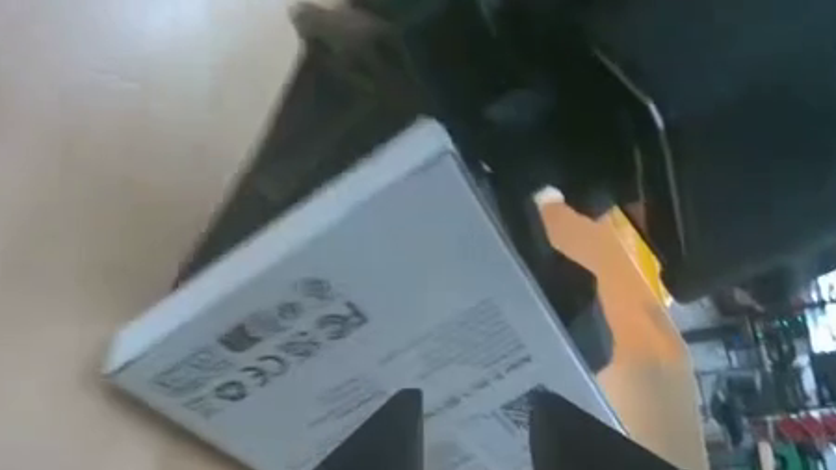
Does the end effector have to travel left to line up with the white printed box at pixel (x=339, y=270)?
Yes
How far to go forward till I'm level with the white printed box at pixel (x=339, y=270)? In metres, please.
0.020 m
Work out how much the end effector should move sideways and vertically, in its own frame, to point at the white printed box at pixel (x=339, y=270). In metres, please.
Left: 0.025 m / up: 0.024 m
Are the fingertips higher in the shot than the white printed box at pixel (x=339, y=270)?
No
